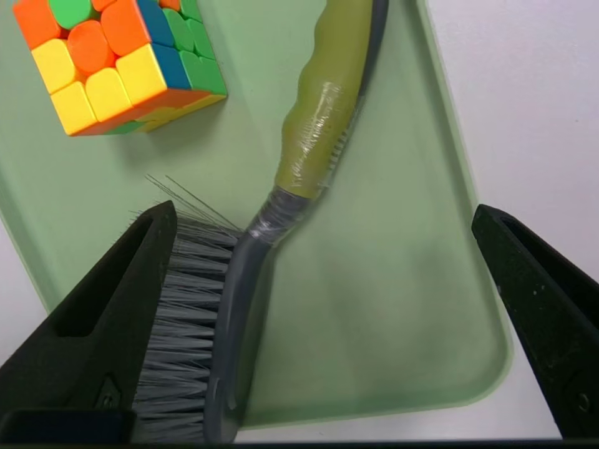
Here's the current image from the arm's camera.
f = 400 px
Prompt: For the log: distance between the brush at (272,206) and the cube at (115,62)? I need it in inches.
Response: 3.4 in

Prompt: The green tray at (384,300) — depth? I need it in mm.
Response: 214 mm

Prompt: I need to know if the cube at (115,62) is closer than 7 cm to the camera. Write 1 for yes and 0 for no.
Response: 0

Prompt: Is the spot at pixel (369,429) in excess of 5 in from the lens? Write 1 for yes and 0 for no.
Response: 1

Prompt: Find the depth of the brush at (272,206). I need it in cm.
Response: 18.4 cm

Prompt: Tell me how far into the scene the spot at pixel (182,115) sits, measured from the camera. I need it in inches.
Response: 8.3 in

